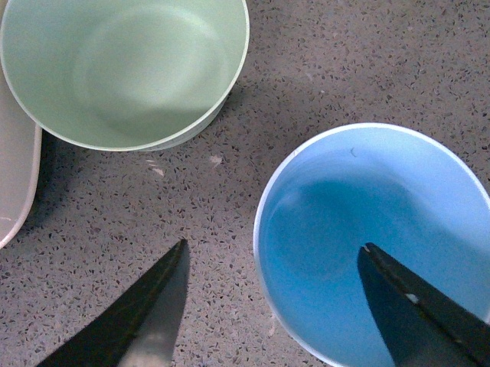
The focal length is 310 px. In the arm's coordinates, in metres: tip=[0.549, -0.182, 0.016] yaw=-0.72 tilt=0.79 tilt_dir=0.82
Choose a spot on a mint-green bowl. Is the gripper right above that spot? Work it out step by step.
Mint-green bowl: at (111, 74)
Spot straight below the gripper: (271, 251)
Offset right in the picture ≈ -0.091 m
Offset up in the picture ≈ 0.109 m
Picture right, in the arm's axes = (cos(yaw), sin(yaw)) = (cos(-0.72), sin(-0.72)) = (0.752, -0.659)
Picture up, in the arm's axes = (-sin(yaw), cos(yaw)) = (0.659, 0.752)
Move = offset right · picture right + offset up · picture up = -0.091 · (0.752, -0.659) + 0.109 · (0.659, 0.752) = (0.003, 0.142) m
Goal = tip + move = (0.549, -0.182) + (0.003, 0.142) = (0.552, -0.040) m
Length of the move = √(0.003² + 0.142²) = 0.142 m
Lined up (within 0.02 m)? 0.142 ≥ 0.02, so no
